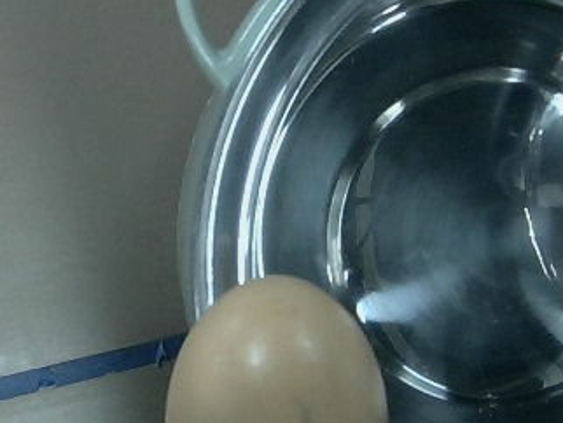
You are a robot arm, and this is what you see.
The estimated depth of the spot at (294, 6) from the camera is 22.7 cm.
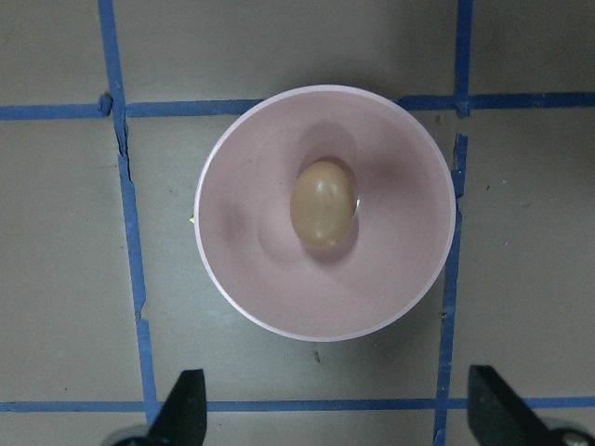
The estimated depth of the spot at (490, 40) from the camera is 28.4 cm.
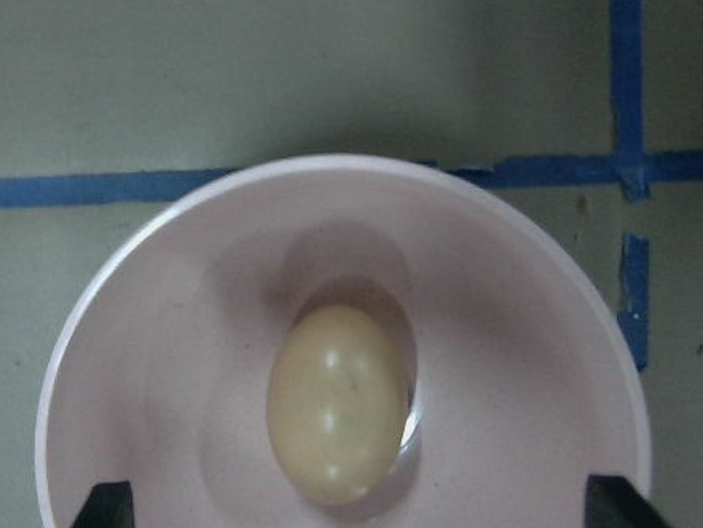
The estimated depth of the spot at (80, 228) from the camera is 22.9 cm.
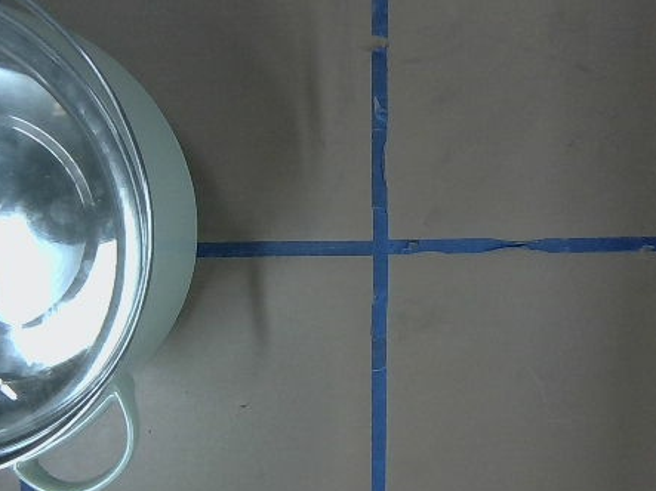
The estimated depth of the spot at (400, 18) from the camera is 43.4 cm.
